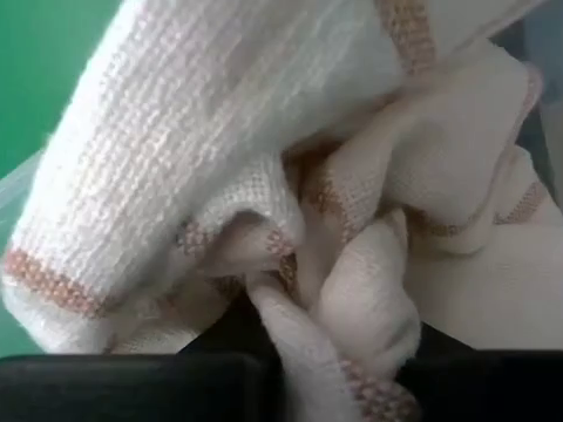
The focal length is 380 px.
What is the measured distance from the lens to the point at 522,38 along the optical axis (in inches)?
8.75

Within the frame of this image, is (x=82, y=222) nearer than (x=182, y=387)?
No

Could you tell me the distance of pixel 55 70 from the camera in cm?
23.2

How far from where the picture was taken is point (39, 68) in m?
0.232

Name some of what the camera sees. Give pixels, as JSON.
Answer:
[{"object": "white check-lined towel", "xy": [272, 211]}]

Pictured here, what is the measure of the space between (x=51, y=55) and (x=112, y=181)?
8.61 inches

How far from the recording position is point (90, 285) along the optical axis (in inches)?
2.85

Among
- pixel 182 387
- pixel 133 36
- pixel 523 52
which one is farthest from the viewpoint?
pixel 523 52

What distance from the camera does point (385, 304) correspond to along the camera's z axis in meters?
0.067

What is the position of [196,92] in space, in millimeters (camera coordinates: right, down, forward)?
(-15, -21, 65)

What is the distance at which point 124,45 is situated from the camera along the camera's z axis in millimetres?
62

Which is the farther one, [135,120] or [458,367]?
[135,120]

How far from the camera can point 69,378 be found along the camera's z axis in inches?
1.35

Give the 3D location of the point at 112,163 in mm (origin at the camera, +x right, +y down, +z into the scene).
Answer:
(-30, -9, 67)

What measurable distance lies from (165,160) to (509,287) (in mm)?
111

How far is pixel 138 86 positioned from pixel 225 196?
2.5 cm

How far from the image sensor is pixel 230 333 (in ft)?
0.210

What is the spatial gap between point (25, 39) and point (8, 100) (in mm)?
40
